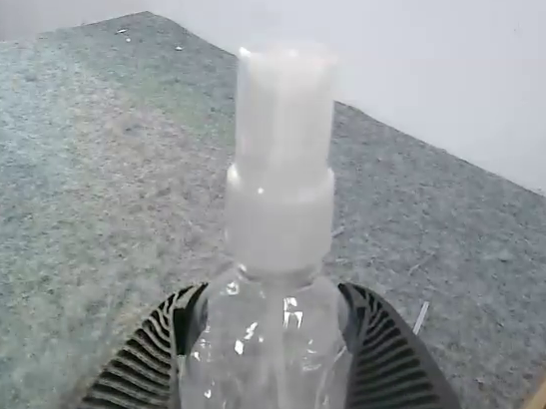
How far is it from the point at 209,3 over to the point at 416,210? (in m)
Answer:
0.385m
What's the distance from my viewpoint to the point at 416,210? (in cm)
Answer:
38.8cm
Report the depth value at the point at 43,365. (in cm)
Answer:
23.3cm
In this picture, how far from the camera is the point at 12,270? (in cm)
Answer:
27.2cm
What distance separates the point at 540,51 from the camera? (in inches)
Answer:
15.2in
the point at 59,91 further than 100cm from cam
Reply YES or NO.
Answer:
NO
